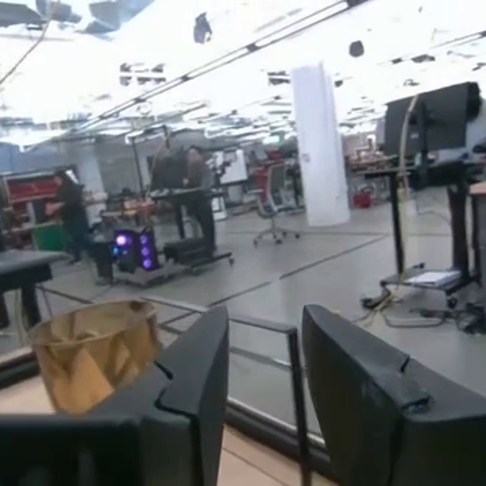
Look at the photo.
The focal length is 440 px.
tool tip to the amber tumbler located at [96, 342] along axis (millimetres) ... 148
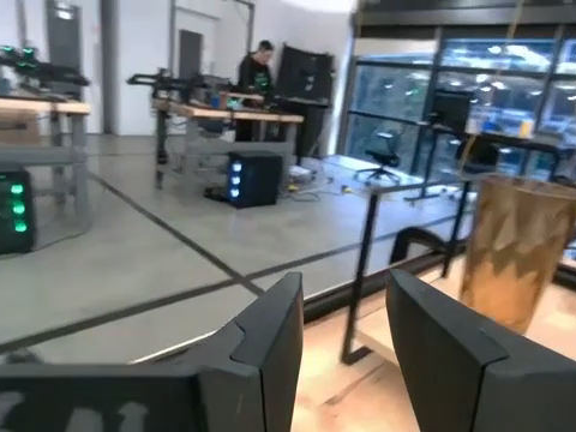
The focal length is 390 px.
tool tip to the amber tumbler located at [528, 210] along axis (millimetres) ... 198
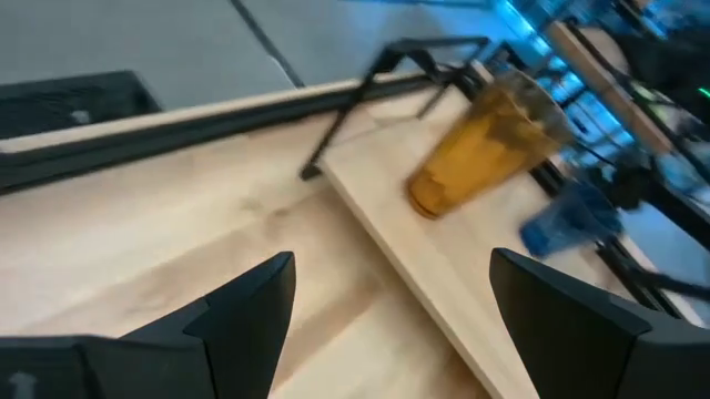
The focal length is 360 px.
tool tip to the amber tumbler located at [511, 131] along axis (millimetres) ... 203
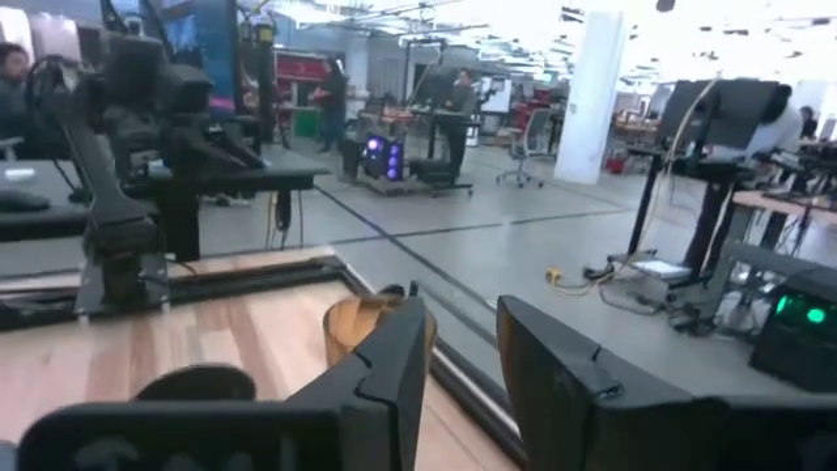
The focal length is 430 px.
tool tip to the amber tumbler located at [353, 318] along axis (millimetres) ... 219
